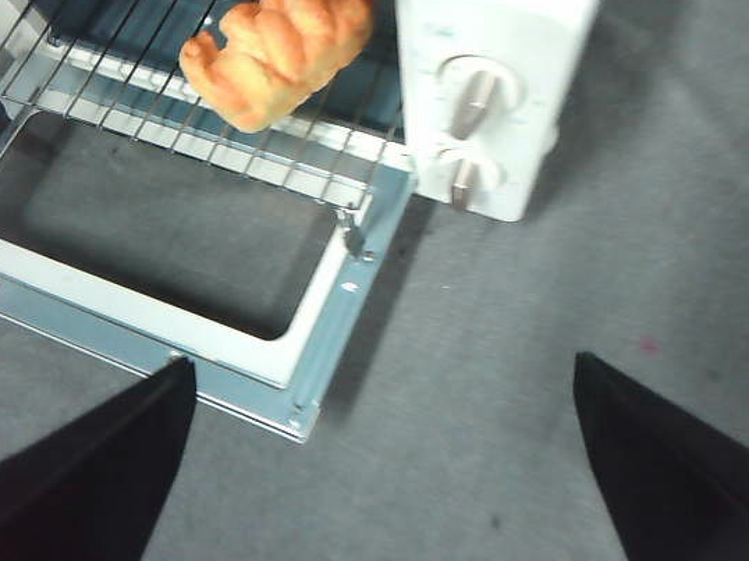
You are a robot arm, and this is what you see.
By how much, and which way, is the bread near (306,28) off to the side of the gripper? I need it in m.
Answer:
left by 0.040
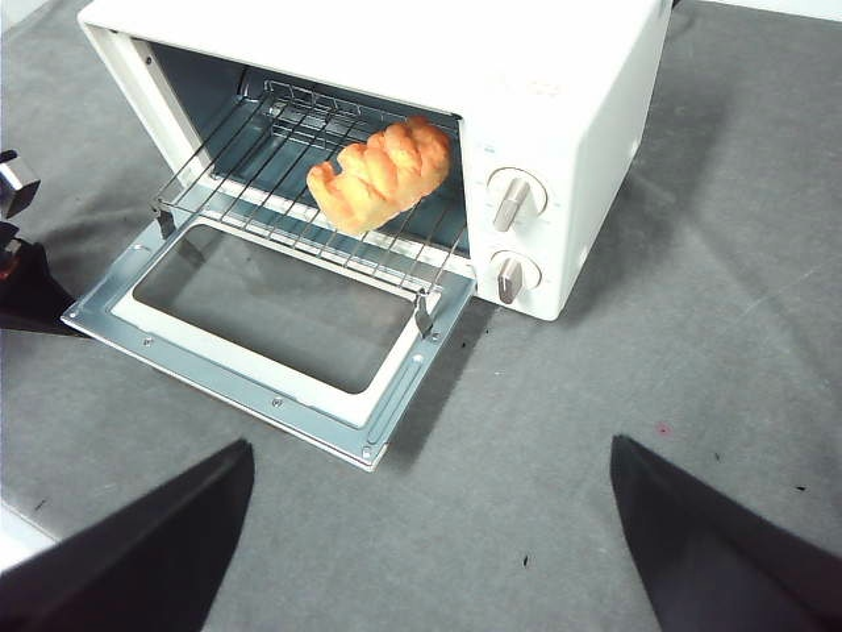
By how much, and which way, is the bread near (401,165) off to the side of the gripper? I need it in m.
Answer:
left by 0.021
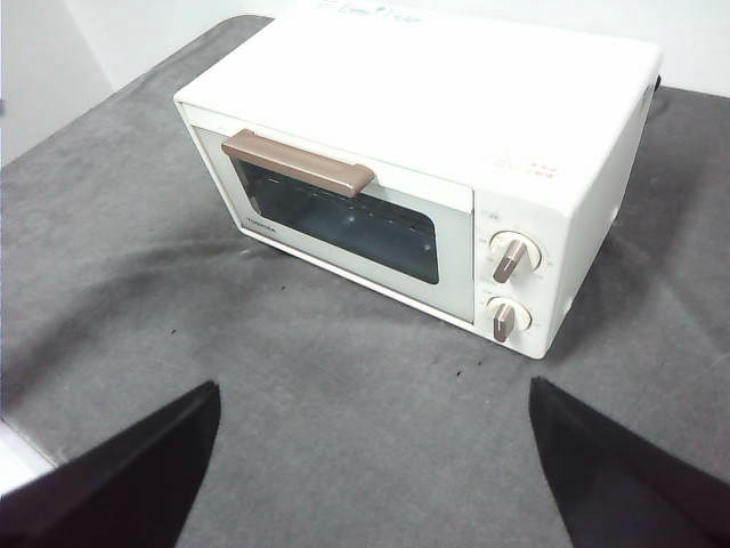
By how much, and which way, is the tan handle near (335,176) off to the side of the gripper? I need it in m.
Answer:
left by 0.029
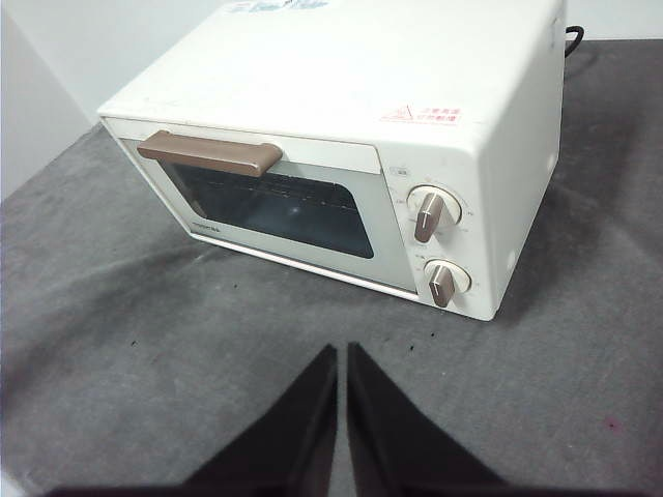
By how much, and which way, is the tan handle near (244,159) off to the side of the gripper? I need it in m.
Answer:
left by 0.068
